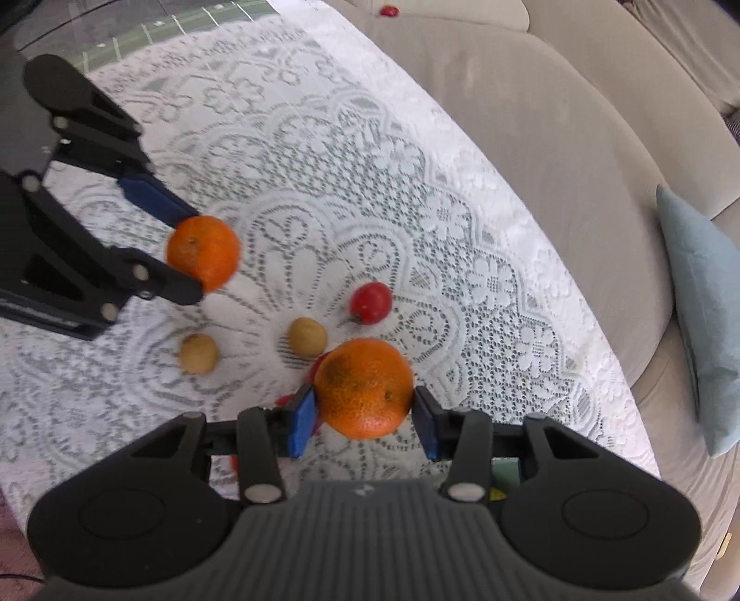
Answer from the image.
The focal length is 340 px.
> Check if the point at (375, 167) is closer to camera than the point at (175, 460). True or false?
false
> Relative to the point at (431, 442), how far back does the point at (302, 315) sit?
About 14.2 cm further away.
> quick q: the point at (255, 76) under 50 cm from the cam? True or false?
true
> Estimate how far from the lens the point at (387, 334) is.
Maybe 25.9 cm.
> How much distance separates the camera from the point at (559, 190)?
37.9 cm or so.
